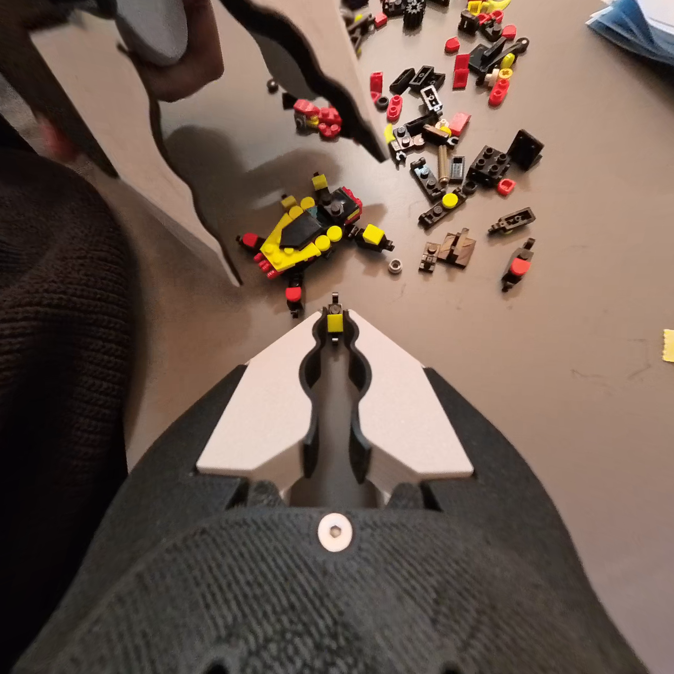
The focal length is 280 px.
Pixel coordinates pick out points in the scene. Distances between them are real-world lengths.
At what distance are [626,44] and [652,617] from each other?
0.291m

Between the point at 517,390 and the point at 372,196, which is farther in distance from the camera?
the point at 372,196

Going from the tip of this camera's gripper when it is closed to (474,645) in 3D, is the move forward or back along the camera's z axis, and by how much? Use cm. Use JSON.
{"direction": "back", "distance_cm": 11.4}

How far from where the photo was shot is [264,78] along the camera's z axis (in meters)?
0.202

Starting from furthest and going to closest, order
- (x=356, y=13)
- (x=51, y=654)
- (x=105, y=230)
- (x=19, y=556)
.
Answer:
1. (x=356, y=13)
2. (x=105, y=230)
3. (x=19, y=556)
4. (x=51, y=654)

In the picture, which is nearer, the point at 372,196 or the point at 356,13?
the point at 372,196

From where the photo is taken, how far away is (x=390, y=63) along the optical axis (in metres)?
0.189

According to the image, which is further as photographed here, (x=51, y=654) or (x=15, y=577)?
(x=15, y=577)

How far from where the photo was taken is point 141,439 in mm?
161

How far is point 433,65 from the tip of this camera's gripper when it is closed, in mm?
177

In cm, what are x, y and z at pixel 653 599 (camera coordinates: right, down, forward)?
(13.0, 10.8, 11.6)

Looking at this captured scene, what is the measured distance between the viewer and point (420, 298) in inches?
6.13

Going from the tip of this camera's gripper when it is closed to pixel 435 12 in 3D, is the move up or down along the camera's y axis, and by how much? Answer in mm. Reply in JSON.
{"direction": "up", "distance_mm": 206}

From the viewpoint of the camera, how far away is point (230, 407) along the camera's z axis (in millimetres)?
79

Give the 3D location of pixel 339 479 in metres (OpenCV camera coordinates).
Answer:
(0.002, 0.072, 0.143)

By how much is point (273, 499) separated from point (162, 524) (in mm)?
21

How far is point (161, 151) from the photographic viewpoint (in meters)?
0.115

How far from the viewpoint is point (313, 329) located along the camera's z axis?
114 mm

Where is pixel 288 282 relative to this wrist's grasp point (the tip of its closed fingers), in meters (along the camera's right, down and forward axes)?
(-0.029, -0.018, 0.016)

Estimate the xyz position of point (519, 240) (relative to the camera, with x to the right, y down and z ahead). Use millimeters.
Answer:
(99, -52, 154)

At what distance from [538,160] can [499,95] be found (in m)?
0.047

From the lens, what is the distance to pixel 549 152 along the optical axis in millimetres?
161

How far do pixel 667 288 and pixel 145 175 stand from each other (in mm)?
243

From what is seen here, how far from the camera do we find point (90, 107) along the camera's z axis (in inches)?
3.90

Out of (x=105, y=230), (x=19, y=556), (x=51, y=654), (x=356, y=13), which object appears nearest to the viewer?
(x=51, y=654)

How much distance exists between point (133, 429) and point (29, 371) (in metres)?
0.056

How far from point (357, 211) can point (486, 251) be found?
7.4cm
